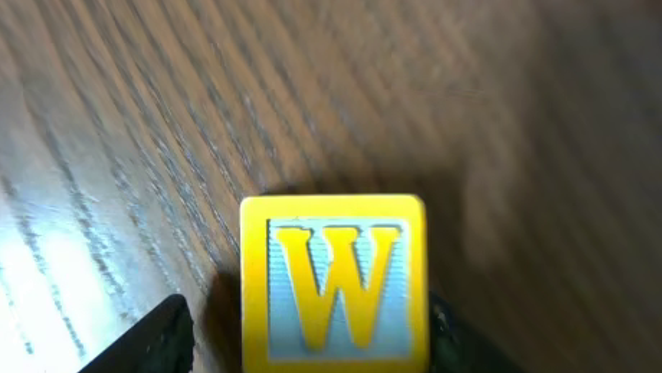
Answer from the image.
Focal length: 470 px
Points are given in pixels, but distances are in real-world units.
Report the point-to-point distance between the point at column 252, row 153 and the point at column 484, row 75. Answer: 2.2 inches
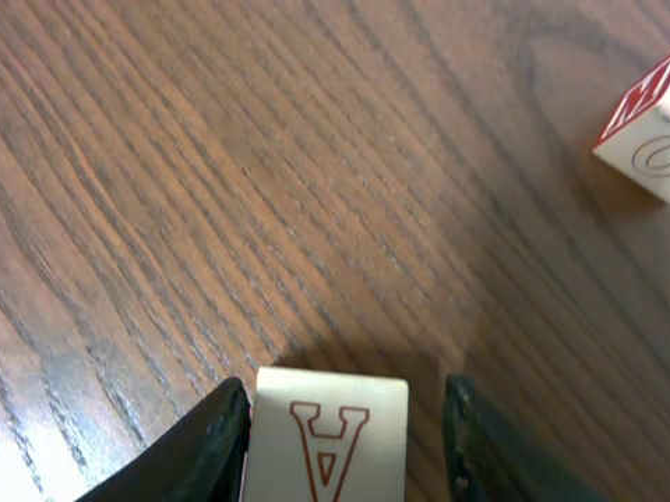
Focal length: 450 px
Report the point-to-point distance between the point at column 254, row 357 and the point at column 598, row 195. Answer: 4.5 inches
